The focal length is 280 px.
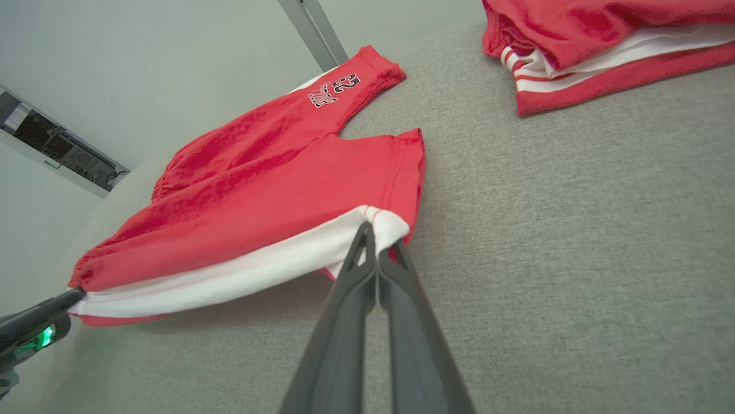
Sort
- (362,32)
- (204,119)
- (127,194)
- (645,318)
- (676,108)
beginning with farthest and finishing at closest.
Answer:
(204,119) → (362,32) → (127,194) → (676,108) → (645,318)

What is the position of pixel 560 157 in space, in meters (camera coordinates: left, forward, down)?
(-0.117, 0.169, -0.029)

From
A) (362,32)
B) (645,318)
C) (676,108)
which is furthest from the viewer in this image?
(362,32)

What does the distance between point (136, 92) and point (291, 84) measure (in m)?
0.498

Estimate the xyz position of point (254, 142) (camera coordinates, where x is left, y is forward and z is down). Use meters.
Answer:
(0.121, 0.307, -0.069)

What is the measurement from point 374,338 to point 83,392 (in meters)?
0.329

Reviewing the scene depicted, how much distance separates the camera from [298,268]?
163 mm

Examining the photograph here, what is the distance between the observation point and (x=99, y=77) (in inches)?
31.30

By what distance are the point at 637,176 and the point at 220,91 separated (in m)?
0.915

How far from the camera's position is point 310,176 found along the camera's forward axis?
0.233m

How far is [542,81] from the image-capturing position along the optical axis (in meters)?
0.186

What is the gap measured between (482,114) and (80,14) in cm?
98.0

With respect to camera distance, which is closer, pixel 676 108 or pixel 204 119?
pixel 676 108

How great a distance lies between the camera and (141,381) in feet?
0.756

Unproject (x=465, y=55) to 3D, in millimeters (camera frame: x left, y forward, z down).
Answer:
(-95, 271, -145)

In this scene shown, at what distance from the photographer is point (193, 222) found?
250mm

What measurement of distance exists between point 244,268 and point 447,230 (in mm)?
133

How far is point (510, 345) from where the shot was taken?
0.436 ft

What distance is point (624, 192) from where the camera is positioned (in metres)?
0.144

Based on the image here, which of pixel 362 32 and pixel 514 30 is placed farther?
pixel 362 32

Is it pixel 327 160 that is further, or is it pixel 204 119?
pixel 204 119

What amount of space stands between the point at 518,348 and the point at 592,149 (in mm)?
122

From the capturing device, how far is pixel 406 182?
18.9cm
